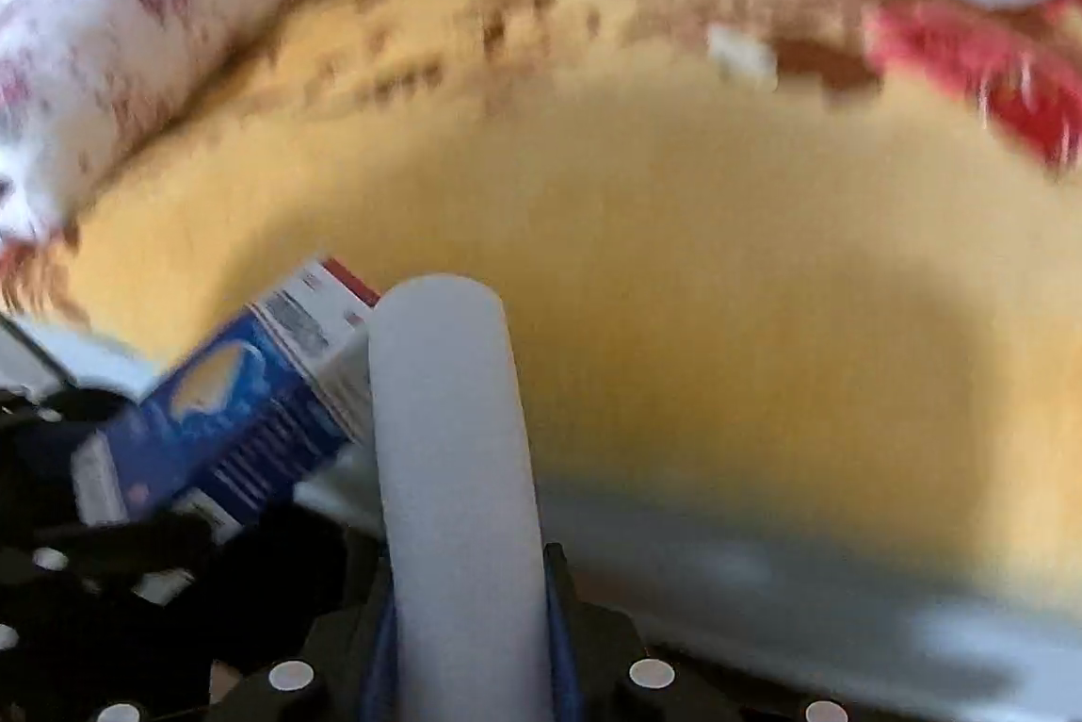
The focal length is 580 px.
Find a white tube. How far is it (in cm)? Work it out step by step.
Pixel: (450, 430)
Edge pixels: (394, 576), (542, 560)
Size in the image = sqrt((542 - 394)**2 + (576 - 560)**2) = 149 px
Real size ~ 2.7 cm
Depth = focal length * real size / size in the image = 580 * 2.7 / 149 = 10.5 cm
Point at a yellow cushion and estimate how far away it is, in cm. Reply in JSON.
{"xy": [827, 302], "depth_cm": 13.8}
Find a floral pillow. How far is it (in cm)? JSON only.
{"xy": [131, 0], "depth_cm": 31.5}
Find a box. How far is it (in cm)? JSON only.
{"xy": [272, 396], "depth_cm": 15.2}
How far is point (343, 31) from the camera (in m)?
0.41
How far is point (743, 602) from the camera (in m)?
0.32
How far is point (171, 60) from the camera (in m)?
0.38
